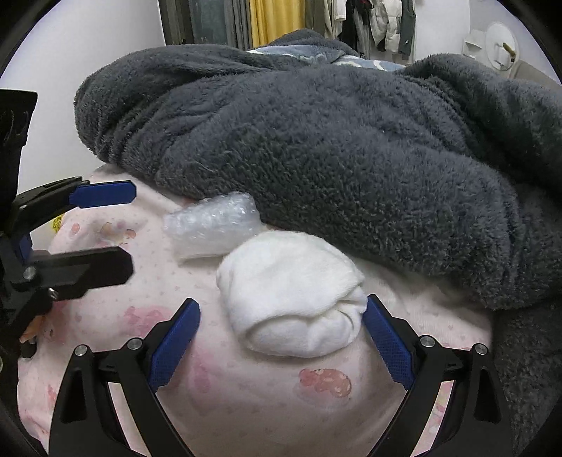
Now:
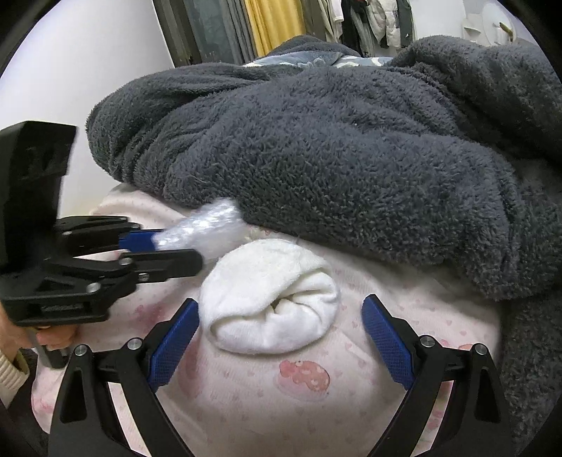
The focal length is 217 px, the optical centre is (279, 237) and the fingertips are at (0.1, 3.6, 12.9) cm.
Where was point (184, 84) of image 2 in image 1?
[189, 62]
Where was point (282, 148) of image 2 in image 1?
[314, 145]
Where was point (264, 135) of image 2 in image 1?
[291, 127]
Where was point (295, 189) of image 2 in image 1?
[322, 190]
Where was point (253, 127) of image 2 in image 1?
[278, 117]
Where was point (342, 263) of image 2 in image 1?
[357, 267]
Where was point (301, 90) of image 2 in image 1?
[327, 86]
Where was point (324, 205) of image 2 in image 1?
[352, 210]
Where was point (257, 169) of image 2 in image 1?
[281, 163]
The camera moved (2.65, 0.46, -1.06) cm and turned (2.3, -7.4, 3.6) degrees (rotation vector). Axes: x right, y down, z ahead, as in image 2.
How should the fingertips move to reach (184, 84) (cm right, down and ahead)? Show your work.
Same point in image 1: (189, 62)
Lens distortion: too large to triangulate
Estimated depth ≈ 19.6 cm
Right of the camera ≈ -11.6 cm
Down from the camera ≈ -18.6 cm
From the fingertips = (right, down, depth) − fingertips = (-11.6, -18.6, 19.6) − (0.1, 3.6, 12.9) = (-11.7, -22.2, 6.7) cm
Between the fingers? no
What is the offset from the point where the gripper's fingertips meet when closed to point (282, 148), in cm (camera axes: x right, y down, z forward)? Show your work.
Same point in image 1: (314, 145)
Lens distortion: small
Without the rotation = (314, 145) rotated by (-2.3, 7.4, -3.6) degrees = (337, 150)
Shift in x = 337 − 282 = 55 px
Pixels from centre = 337 − 279 = 58 px
Depth = (focal length × move right − pixels from centre × move ahead) / shift = (217 × 2.65 − 58 × (-1.06)) / 55 = (575.05 − (-61.48)) / 55 = 636.53 / 55 = 11.6 cm
Right of the camera ≈ 0.2 cm
Down from the camera ≈ -5.0 cm
From the fingertips = (right, down, depth) − fingertips = (0.2, -5.0, 11.6) − (0.1, 3.6, 12.9) = (0.1, -8.6, -1.3) cm
Between the fingers? no
